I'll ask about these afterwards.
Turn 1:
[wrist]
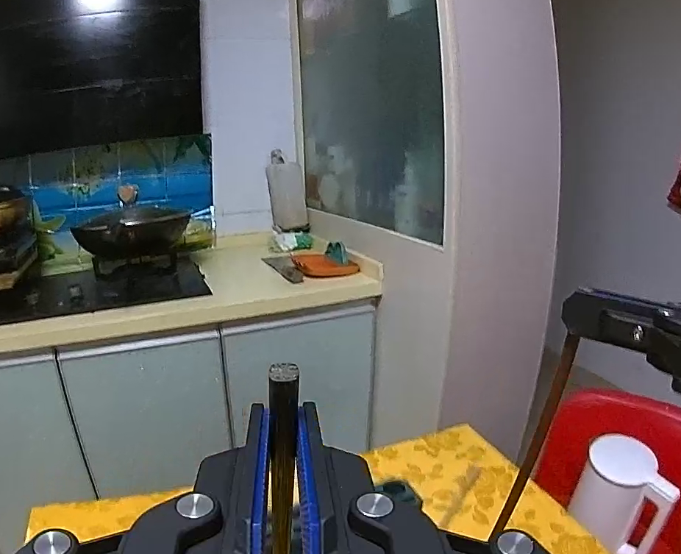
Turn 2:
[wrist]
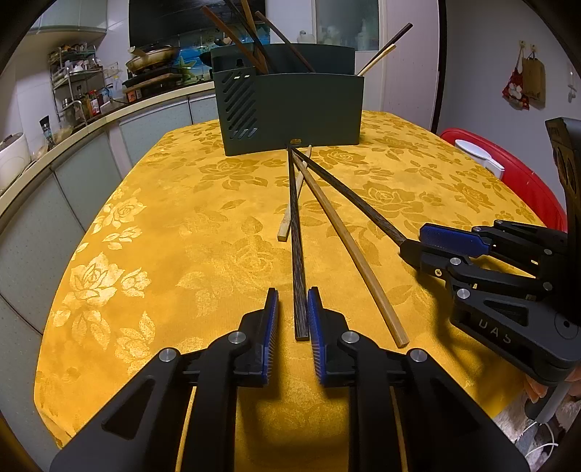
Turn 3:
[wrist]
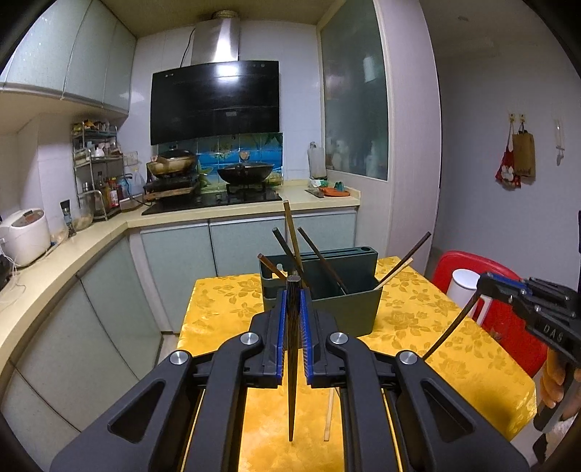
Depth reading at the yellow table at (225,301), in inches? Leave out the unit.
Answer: 20.7
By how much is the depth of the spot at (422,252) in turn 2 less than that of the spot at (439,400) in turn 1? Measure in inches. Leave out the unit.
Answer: 31.1
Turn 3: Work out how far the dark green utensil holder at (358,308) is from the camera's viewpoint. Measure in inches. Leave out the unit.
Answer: 14.6
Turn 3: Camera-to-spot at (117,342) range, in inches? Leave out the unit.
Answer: 25.6
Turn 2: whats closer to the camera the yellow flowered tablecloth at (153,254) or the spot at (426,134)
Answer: yellow flowered tablecloth at (153,254)
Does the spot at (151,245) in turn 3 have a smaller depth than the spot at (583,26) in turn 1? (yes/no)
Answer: yes
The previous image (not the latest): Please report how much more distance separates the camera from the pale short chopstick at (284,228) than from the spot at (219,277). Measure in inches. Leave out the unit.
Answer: 1.1
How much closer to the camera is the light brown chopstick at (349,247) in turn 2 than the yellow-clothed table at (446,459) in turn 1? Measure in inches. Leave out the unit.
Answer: 17.7
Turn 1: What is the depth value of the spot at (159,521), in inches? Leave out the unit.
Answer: 2.5
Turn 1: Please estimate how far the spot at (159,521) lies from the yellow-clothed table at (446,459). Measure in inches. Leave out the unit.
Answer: 24.2
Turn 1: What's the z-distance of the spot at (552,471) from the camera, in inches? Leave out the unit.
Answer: 32.1
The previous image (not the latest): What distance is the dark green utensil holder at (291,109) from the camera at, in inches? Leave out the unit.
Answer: 10.6
